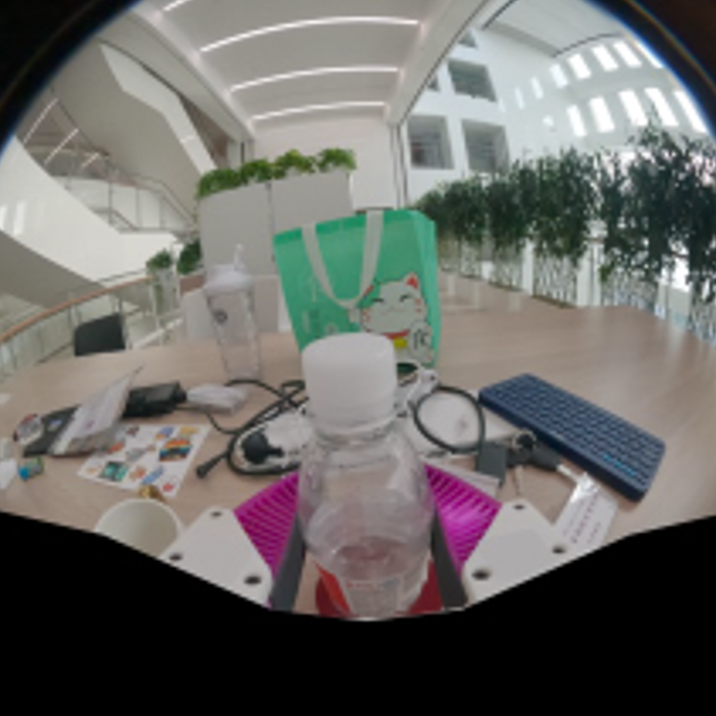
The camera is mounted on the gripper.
(1) Is the spot at pixel [259, 381] in excess of 40 in from the lens?
Solution: nope
(2) Would you say the spot at pixel [252, 256] sits under 200 in away from the camera?
Solution: yep
(3) I want to know how far the spot at pixel [344, 195] is from the camera. Give it in inches.
Solution: 97.2 in
